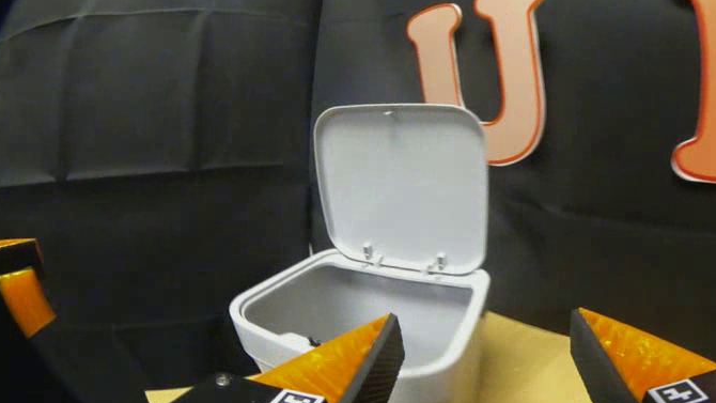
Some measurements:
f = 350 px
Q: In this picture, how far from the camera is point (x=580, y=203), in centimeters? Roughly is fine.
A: 37 centimeters
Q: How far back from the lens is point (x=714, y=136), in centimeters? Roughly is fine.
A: 20 centimeters
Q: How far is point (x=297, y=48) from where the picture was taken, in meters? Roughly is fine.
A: 0.74 meters
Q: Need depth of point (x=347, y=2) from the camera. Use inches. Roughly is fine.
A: 27 inches
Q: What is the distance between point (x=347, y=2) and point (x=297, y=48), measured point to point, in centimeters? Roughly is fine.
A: 17 centimeters
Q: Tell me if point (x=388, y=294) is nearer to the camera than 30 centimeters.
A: no
